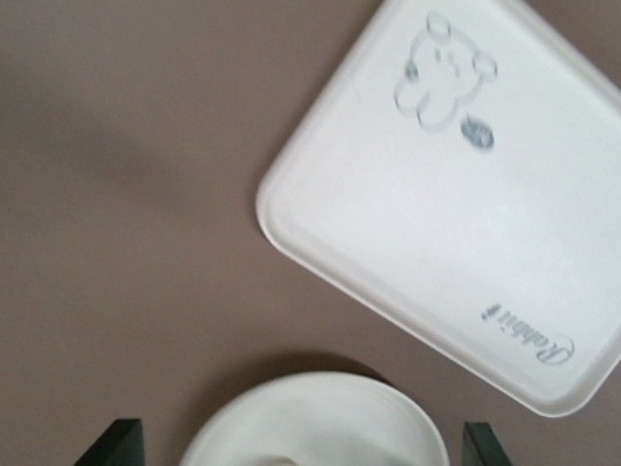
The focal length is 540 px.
depth to the tray at (514, 201): 0.377 m
the plate at (346, 431) distance from lens: 0.388 m
distance from camera to the spot at pixel (565, 292): 0.399 m
depth of the spot at pixel (595, 369): 0.417 m
measured distance the spot at pixel (565, 292) to the plate at (346, 431): 0.195 m
distance camera to the spot at pixel (494, 169): 0.371 m
depth at the spot at pixel (522, 276): 0.390 m
the spot at pixel (528, 279) camera distance: 0.392 m
